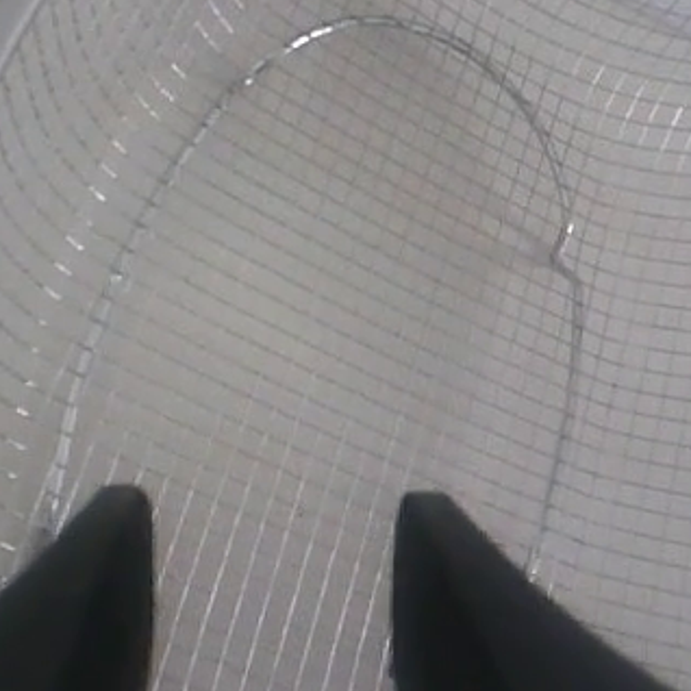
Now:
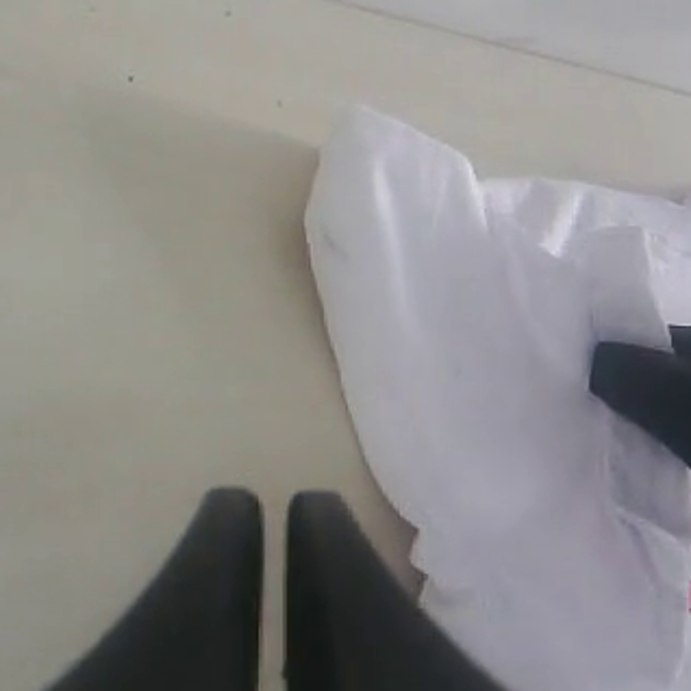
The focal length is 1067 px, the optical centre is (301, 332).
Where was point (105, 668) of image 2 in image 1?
on the gripper
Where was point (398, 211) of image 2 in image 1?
out of view
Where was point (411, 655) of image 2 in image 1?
on the gripper
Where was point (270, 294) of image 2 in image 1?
out of view
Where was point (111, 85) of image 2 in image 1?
out of view
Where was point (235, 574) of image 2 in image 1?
on the gripper
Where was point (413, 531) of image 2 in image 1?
out of view
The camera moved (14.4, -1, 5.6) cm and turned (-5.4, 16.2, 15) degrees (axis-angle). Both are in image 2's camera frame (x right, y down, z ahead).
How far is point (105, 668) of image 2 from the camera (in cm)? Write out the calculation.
In image 1: it moves with the camera, so can't triangulate
Estimated depth ≈ 7.7 cm
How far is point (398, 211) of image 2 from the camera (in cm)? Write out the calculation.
In image 1: out of view, so can't triangulate
Estimated depth ≈ 36.6 cm
